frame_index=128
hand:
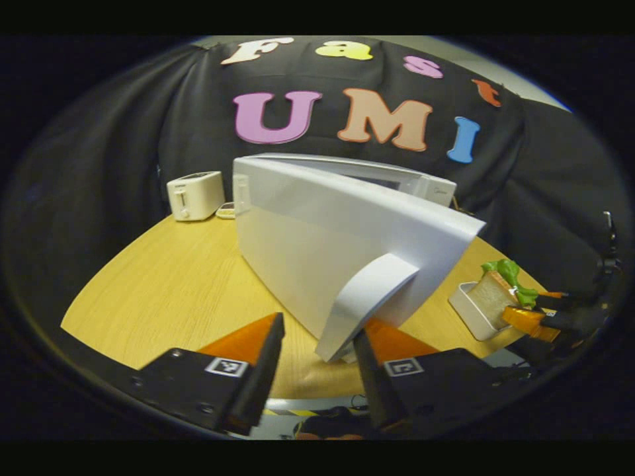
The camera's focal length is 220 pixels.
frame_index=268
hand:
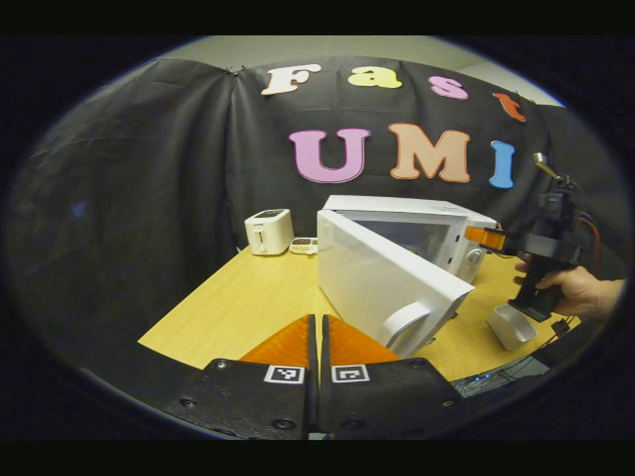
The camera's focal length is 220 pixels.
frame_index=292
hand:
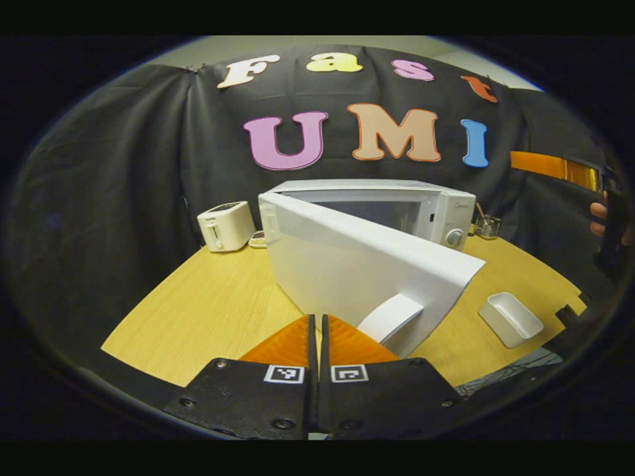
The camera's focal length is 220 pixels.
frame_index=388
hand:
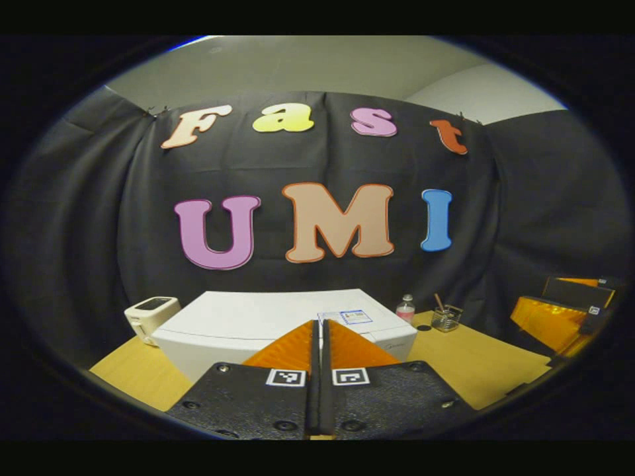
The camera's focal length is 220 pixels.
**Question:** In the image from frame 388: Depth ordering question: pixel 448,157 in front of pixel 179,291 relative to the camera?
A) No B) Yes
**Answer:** A) No

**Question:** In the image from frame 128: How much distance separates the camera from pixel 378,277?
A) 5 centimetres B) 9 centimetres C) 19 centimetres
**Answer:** B) 9 centimetres

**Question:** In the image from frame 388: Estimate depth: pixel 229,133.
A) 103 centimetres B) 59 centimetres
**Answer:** B) 59 centimetres

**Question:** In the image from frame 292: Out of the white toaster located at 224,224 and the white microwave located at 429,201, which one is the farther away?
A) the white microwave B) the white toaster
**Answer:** B) the white toaster

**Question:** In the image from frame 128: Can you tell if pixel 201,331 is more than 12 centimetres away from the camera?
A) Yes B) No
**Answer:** A) Yes

